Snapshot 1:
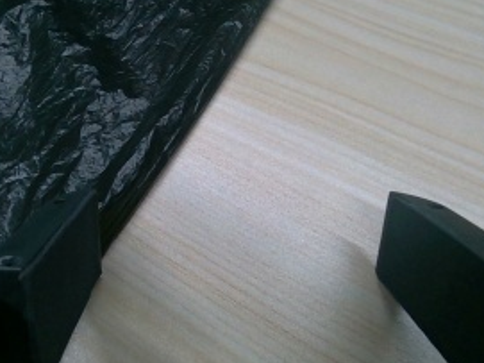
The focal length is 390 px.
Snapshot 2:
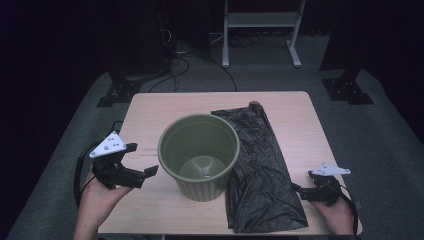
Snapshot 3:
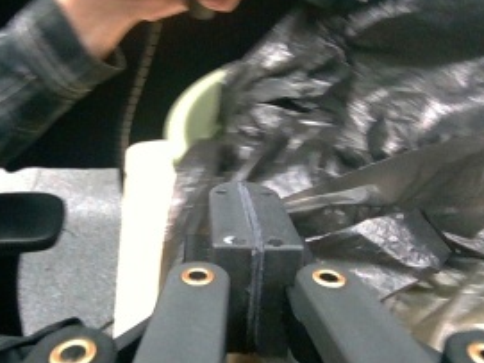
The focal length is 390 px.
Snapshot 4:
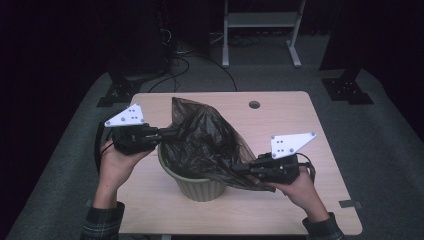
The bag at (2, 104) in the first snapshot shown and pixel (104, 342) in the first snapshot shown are 8.8 cm apart.
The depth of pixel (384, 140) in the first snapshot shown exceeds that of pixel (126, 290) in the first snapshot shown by 2.3 cm.
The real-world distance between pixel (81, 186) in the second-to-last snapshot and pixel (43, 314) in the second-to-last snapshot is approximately 60.9 cm.
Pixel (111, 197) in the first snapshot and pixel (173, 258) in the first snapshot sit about 2.8 cm from each other.
